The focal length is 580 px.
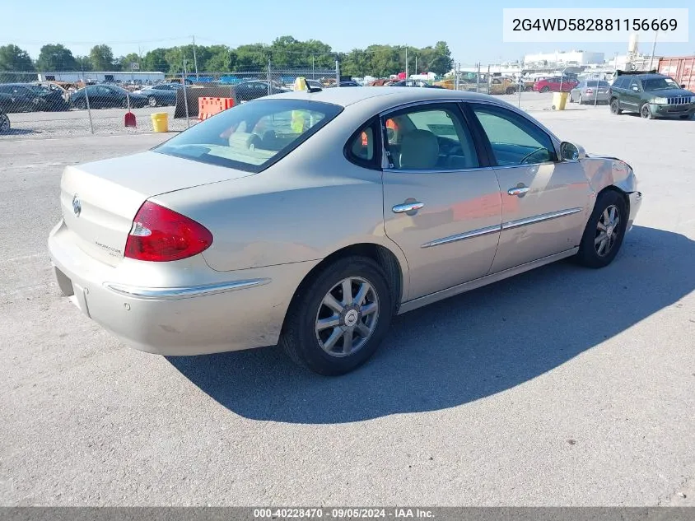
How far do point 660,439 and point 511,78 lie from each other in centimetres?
4948

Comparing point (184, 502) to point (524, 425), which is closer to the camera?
point (184, 502)

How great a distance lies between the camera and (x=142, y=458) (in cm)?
271

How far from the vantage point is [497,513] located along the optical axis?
7.87 ft

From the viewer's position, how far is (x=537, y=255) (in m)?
4.55

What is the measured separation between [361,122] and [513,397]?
1.81m

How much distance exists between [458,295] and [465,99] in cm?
156

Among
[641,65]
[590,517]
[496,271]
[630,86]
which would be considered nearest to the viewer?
[590,517]

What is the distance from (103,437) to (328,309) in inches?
52.1

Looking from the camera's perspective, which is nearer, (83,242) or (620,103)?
(83,242)

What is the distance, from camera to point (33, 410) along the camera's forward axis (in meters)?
3.07

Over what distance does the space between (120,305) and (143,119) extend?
74.3 feet

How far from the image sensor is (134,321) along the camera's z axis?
2.78 meters

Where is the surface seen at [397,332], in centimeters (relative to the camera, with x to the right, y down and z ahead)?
(35, 50, 403)

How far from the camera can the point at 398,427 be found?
296 cm

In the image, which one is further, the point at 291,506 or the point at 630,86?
the point at 630,86

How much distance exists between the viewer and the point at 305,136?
3.38 meters

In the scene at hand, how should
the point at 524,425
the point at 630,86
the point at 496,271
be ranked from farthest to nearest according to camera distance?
the point at 630,86 > the point at 496,271 > the point at 524,425

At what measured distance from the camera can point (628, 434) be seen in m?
2.91

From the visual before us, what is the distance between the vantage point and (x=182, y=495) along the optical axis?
249cm

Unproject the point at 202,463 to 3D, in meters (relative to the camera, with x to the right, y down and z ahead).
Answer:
(-0.67, 0.94, 2.68)

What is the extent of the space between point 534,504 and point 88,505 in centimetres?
187

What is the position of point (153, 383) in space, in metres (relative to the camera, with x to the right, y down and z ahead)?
(-1.12, 0.71, 3.35)
